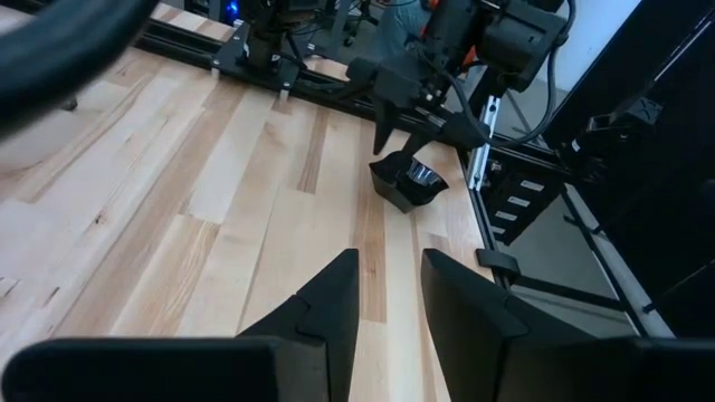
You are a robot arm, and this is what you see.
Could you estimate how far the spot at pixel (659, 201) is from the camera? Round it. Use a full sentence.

The distance between the lens and the spot at pixel (659, 201) is 193 centimeters.

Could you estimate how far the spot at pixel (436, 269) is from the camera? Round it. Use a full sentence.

The distance between the lens and the spot at pixel (436, 269) is 9 centimeters.

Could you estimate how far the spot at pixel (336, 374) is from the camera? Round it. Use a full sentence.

The distance between the lens and the spot at pixel (336, 374) is 7 centimeters.

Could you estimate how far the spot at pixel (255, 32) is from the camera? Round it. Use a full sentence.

The distance between the lens and the spot at pixel (255, 32) is 52 centimeters.

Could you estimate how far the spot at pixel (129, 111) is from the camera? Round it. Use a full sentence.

The distance between the lens and the spot at pixel (129, 111) is 44 centimeters.

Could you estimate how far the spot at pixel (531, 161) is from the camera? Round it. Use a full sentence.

The distance between the lens and the spot at pixel (531, 161) is 65 centimeters.

